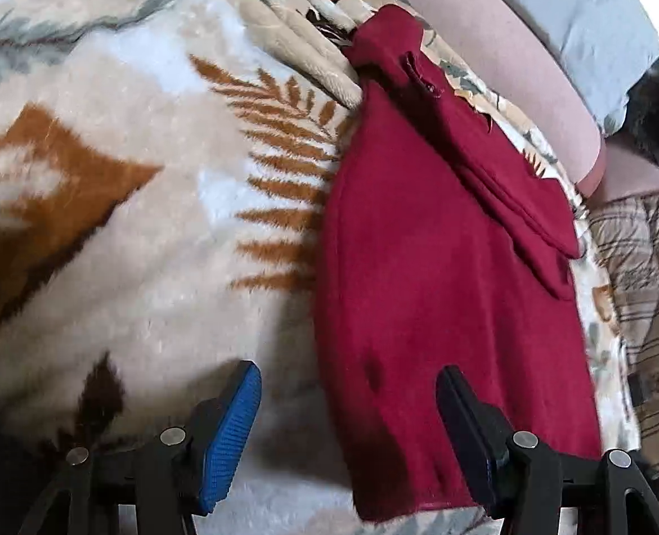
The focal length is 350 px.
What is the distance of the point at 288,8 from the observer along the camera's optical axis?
213 millimetres

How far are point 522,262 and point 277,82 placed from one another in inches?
9.90

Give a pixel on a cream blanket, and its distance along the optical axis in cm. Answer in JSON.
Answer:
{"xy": [116, 236], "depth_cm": 10.1}

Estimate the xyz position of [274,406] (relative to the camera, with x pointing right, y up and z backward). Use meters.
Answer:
(-0.020, -0.049, -0.116)

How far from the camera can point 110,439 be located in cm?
7.8

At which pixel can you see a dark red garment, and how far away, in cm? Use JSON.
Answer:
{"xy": [442, 281], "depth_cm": 18.2}

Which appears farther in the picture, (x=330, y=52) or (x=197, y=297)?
(x=330, y=52)

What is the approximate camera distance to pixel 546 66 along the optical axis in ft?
1.766

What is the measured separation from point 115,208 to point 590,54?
96.1 cm

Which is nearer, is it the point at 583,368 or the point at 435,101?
the point at 435,101

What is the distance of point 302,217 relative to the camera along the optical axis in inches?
6.20

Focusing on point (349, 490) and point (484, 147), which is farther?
point (484, 147)

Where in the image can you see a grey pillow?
(566, 0)

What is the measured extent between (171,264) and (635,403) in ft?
2.493

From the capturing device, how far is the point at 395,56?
0.231m

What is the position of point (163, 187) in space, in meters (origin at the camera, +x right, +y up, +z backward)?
(-0.064, 0.031, -0.120)

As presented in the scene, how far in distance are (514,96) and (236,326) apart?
2.286ft

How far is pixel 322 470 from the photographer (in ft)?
0.382

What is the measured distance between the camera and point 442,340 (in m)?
0.164

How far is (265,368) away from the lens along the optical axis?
0.392 ft
